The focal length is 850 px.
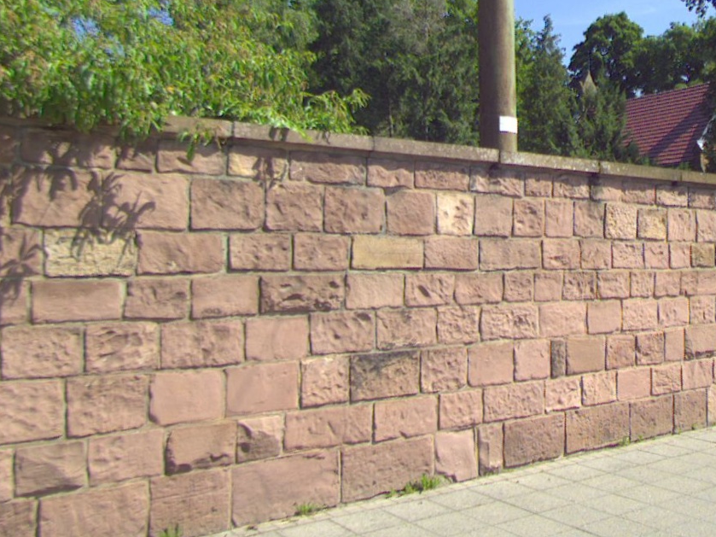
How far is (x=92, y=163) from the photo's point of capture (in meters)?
4.05

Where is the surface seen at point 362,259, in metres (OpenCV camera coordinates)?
(0.04, -0.05, 4.73)

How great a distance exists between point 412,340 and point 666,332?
2271 mm

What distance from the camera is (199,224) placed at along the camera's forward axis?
4.27 metres

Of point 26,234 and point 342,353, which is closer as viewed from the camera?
point 26,234

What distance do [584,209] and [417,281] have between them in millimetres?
1460

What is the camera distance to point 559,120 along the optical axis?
29310 mm

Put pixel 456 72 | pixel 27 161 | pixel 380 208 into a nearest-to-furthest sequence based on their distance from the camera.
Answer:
pixel 27 161
pixel 380 208
pixel 456 72

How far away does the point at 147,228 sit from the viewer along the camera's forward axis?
418 cm

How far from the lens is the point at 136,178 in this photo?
163 inches

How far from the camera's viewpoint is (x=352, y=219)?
4.71 meters

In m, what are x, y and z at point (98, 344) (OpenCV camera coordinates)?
(-1.13, 0.32, 4.06)

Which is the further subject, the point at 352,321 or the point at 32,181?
the point at 352,321

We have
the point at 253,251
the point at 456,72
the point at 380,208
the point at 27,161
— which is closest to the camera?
the point at 27,161

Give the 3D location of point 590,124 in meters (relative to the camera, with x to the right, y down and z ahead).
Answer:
(8.11, -4.86, 28.60)

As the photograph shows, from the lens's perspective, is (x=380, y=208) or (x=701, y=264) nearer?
(x=380, y=208)

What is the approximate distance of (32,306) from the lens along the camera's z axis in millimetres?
3918

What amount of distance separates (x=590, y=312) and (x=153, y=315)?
9.63ft

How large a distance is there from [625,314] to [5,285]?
3883 mm

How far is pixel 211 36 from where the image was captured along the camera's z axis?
573cm

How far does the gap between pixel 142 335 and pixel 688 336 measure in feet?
13.1

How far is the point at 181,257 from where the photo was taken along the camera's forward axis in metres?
4.26

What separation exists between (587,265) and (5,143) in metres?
3.52
